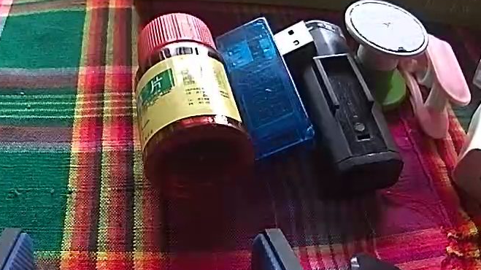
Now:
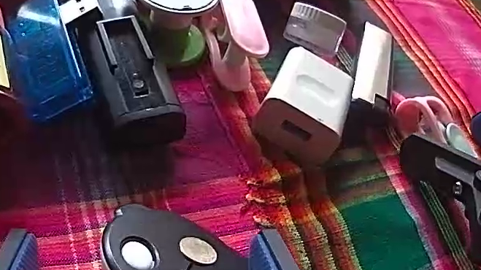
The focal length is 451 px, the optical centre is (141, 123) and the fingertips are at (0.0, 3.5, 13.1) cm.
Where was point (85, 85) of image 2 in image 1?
[309, 125]
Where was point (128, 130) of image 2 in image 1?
[351, 176]
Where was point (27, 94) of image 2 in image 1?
[249, 129]
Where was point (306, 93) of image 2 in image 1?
out of view
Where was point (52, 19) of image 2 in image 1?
[267, 50]
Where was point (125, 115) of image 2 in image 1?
[350, 159]
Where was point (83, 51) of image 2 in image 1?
[300, 88]
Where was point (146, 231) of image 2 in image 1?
out of view
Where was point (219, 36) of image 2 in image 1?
[419, 80]
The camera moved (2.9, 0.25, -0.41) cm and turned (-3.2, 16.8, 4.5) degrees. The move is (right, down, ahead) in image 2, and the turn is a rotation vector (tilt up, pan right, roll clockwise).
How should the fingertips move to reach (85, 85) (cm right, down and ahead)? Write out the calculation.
Same point in image 1: (309, 125)
Lens distortion: too large to triangulate
Depth ≈ 14.5 cm
Right of the camera = (x - centre x) · depth / focal length = (85 - 141) · 14.5 / 451 = -1.8 cm
Down from the camera = (y - centre y) · depth / focal length = (85 - 123) · 14.5 / 451 = -1.2 cm
From the fingertips = (right, down, depth) - fingertips = (-1.8, -1.2, 14.5) - (0.0, 3.5, 13.1) = (-1.8, -4.7, 1.4) cm
Between the fingers? no
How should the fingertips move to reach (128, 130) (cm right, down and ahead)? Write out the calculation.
Same point in image 1: (351, 176)
Lens distortion: too large to triangulate
Depth ≈ 14.5 cm
Right of the camera = (x - centre x) · depth / focal length = (128 - 141) · 14.5 / 451 = -0.4 cm
Down from the camera = (y - centre y) · depth / focal length = (130 - 123) · 14.5 / 451 = 0.2 cm
From the fingertips = (right, down, depth) - fingertips = (-0.4, 0.2, 14.5) - (0.0, 3.5, 13.1) = (-0.4, -3.3, 1.4) cm
Between the fingers? no
